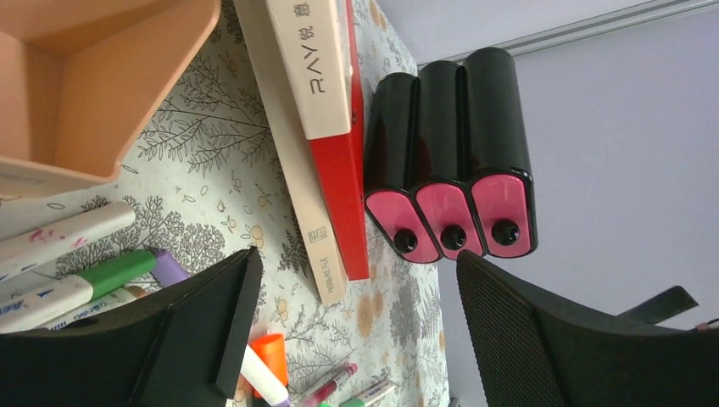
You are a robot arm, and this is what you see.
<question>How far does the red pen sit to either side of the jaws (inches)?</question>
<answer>1.0 in left to line up with the red pen.</answer>
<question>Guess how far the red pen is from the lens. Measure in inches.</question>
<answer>It's roughly 11.1 in from the lens.</answer>
